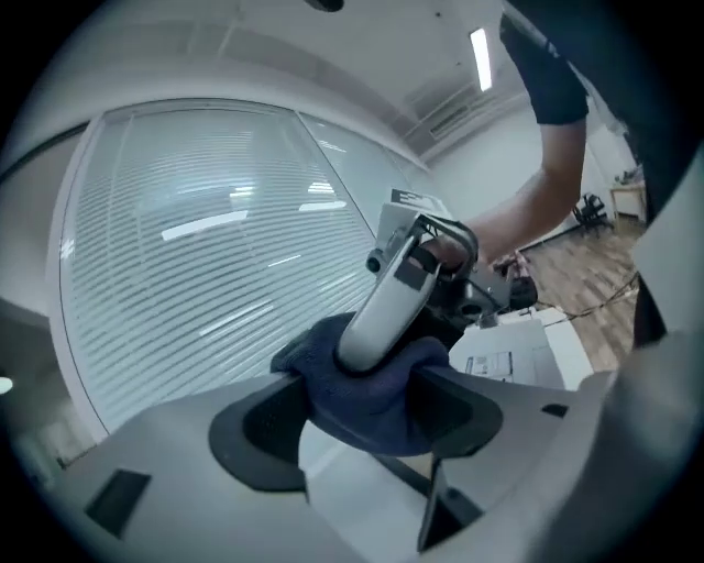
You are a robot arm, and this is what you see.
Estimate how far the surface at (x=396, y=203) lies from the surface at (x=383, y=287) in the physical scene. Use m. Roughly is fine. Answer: 0.10
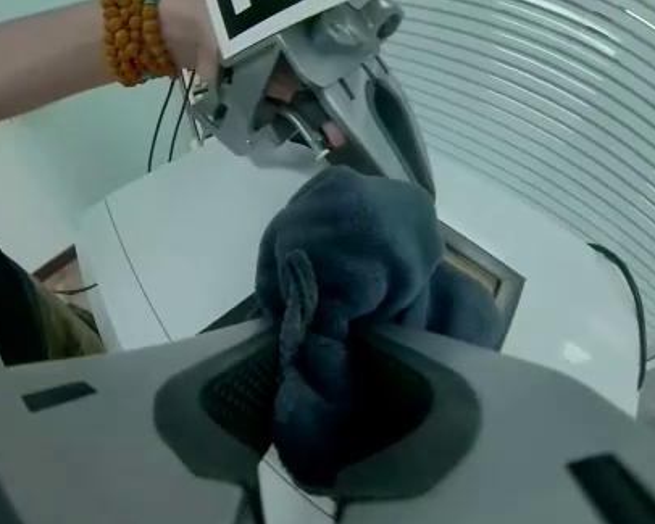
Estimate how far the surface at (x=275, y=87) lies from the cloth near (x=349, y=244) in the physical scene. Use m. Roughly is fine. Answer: 0.08
